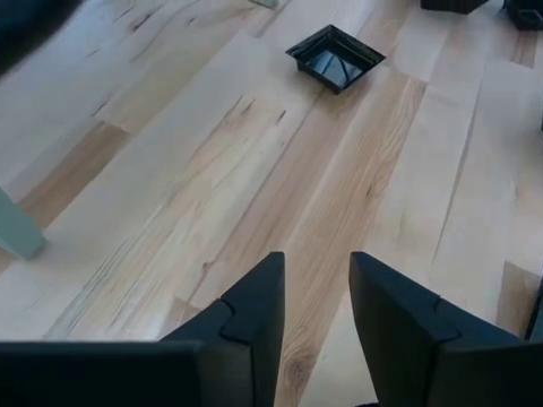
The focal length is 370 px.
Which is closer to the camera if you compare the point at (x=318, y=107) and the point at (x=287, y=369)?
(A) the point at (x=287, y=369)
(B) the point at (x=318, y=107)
A
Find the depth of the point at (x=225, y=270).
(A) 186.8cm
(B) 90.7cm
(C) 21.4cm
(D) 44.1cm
C
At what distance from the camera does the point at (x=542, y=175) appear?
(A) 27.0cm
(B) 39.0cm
A
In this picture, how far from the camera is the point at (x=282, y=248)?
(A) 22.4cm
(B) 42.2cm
A
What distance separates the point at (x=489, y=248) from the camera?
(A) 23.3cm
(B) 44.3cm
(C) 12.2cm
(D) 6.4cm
A
